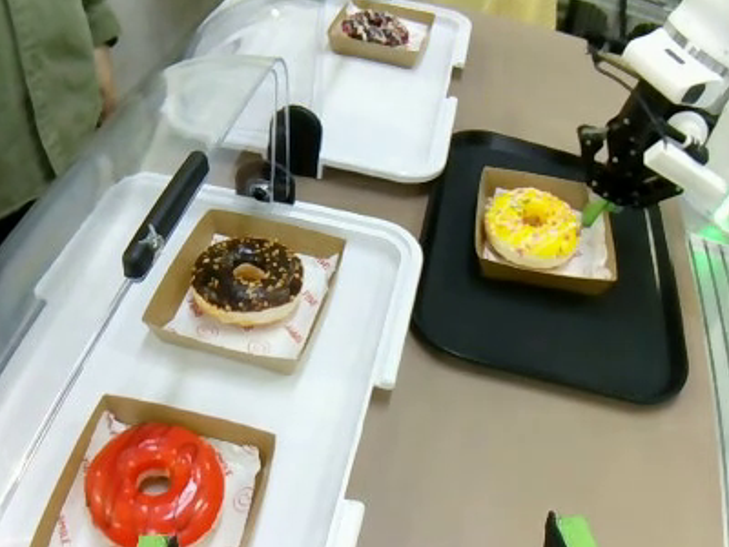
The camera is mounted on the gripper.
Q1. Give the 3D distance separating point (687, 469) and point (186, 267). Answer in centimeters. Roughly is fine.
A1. 46 centimeters

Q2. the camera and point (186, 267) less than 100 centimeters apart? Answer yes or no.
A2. yes

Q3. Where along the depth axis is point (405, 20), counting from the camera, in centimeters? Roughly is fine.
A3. 96 centimeters

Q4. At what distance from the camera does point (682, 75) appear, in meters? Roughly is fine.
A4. 0.49 meters

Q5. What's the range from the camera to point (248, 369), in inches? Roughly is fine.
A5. 20 inches

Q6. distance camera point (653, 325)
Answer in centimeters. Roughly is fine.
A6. 60 centimeters

